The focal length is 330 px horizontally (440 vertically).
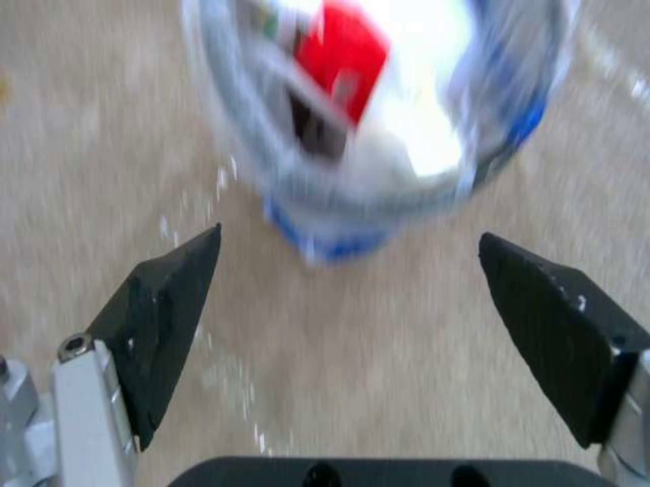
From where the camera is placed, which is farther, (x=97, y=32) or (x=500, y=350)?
(x=97, y=32)

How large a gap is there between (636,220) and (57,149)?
2.661 feet

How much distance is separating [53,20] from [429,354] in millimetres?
651

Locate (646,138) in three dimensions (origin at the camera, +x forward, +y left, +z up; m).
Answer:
(0.465, -0.460, 0.111)

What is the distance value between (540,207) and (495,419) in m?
0.224

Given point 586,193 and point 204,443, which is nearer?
point 204,443

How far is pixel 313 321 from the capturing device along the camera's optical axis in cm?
43.1

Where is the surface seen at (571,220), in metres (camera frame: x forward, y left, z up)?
(0.449, -0.342, 0.023)

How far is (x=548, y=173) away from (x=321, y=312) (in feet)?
1.148

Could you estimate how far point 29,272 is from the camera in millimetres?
435

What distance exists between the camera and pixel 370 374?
0.422m

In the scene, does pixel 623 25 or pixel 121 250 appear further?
pixel 623 25

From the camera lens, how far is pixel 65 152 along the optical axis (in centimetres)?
45.9

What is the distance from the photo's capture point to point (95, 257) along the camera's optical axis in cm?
43.8

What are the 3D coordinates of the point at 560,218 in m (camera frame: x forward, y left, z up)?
(0.450, -0.326, 0.025)

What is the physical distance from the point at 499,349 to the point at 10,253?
658mm

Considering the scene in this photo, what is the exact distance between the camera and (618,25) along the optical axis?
0.489 meters

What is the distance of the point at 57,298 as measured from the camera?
0.430m

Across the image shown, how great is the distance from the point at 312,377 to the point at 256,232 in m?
0.162

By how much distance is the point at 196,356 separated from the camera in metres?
0.422

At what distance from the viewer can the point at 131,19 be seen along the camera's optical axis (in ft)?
1.608
